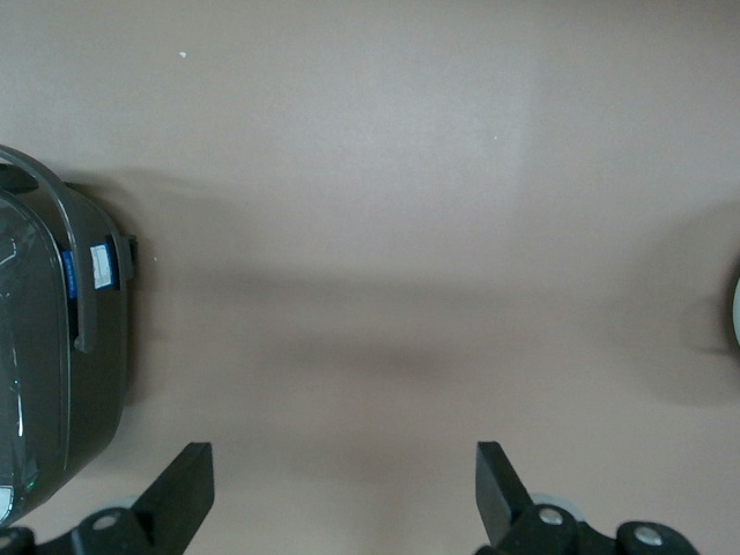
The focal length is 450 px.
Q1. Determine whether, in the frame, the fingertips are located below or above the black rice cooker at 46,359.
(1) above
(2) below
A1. (2)

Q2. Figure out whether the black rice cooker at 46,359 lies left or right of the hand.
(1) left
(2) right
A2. (1)

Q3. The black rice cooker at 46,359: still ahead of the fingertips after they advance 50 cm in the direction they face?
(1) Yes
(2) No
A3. (2)

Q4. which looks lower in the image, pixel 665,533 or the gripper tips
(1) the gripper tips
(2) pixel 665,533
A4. (2)

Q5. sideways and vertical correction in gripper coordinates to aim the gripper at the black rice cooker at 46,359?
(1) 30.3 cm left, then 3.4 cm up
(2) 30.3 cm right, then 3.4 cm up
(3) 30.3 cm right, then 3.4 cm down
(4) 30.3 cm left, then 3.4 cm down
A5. (4)

